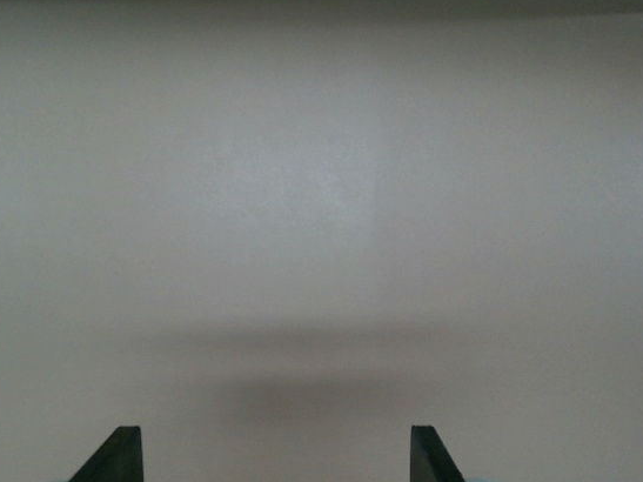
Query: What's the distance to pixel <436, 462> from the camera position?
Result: I'd say 12.1 centimetres.
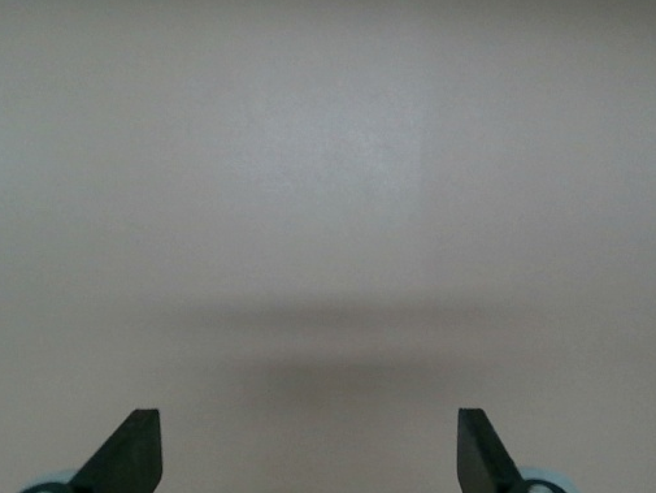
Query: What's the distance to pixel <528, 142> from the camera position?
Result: I'd say 54.5 centimetres.
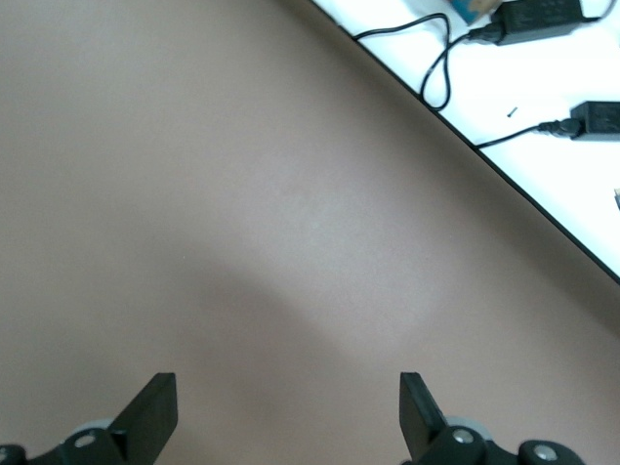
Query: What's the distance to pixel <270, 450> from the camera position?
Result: I'd say 46.3 centimetres.
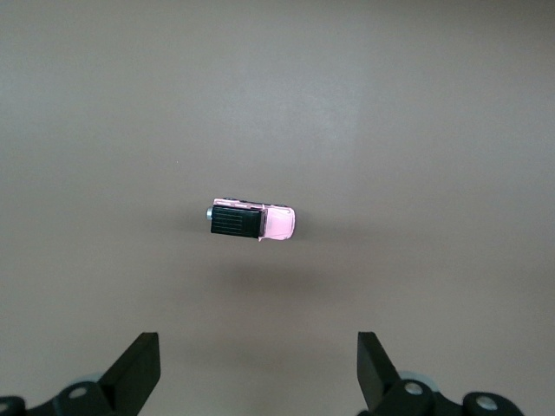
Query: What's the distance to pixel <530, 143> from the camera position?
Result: I'd say 50.3 centimetres.
